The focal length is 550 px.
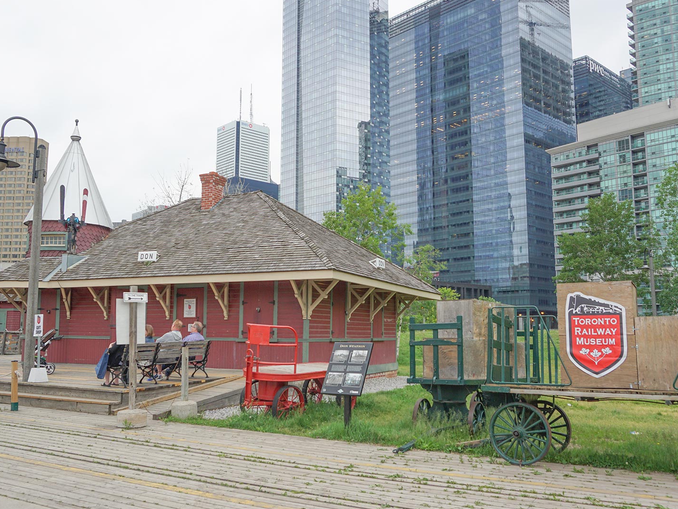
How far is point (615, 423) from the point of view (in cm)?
1106

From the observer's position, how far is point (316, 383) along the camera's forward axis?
11942 millimetres

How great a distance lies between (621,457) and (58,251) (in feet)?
67.9

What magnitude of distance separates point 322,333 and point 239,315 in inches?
102

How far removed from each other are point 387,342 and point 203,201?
8.90m

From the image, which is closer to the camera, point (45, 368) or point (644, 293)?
point (45, 368)

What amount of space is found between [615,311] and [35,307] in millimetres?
12782

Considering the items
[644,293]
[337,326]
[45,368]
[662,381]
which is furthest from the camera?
[644,293]

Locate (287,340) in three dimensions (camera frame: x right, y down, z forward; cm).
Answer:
(-149, 247, 1572)

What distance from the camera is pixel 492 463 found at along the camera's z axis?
7006 mm

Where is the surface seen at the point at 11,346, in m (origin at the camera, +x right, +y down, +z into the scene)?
(-16.16, 4.54, 26.40)

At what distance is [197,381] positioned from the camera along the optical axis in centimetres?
1268

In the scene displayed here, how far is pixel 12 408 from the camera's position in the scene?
1078cm

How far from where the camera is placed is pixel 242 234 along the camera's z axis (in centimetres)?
1795

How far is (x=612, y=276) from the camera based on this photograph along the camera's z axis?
47024 millimetres

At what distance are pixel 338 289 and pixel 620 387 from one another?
1106cm

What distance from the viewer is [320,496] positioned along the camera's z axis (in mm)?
5483

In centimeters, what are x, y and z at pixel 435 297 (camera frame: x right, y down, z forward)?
(355, 160, 2071)

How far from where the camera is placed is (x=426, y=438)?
810 centimetres

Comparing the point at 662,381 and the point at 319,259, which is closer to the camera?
the point at 662,381

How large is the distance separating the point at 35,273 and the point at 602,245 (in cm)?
4571

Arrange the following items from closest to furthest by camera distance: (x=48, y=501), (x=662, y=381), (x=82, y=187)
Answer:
1. (x=48, y=501)
2. (x=662, y=381)
3. (x=82, y=187)

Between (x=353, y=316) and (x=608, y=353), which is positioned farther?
(x=353, y=316)
